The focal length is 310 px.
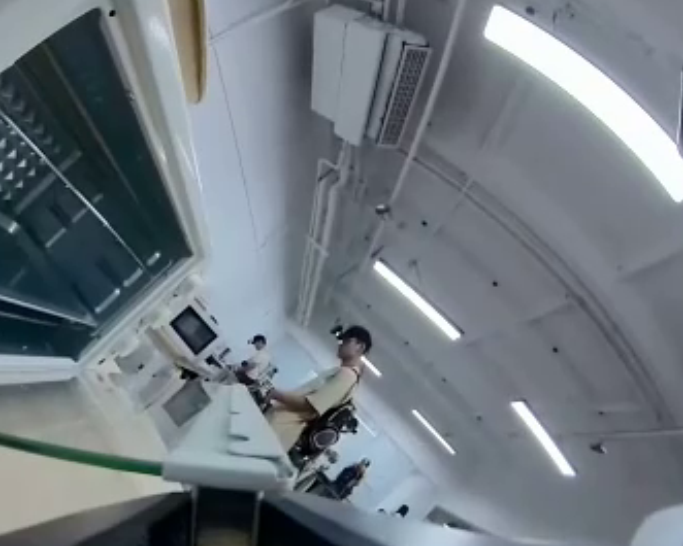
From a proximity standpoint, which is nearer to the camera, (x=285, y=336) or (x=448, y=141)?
(x=448, y=141)

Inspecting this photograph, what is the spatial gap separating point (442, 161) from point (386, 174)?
68.7 cm

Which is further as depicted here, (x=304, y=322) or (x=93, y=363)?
(x=304, y=322)

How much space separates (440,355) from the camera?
514.8 cm

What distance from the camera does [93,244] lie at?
12.98 inches

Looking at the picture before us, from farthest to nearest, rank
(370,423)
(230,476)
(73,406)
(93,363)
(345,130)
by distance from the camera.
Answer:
(370,423)
(345,130)
(93,363)
(73,406)
(230,476)

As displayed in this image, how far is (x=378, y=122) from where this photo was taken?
98.15 inches

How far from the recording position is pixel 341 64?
2.22 metres

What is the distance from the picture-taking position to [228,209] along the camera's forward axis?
294.7 cm

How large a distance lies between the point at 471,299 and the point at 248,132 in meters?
3.11

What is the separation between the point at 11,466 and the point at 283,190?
363.5 cm

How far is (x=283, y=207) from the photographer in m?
3.83

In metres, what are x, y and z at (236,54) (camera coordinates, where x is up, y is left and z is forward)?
(1.491, 0.573, 1.878)

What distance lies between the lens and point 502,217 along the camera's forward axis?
2861 millimetres

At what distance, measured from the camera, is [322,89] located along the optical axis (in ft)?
8.21

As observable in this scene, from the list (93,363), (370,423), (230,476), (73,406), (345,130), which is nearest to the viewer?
(230,476)

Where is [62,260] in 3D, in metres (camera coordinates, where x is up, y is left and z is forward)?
(0.036, 0.360, 0.308)

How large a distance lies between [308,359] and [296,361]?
23.0cm

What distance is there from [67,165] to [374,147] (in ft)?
10.45

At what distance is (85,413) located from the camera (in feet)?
0.89

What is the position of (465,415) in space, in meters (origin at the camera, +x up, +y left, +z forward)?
(-2.422, -2.370, 5.471)

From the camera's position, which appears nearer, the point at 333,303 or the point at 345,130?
the point at 345,130

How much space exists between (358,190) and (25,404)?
12.304 feet
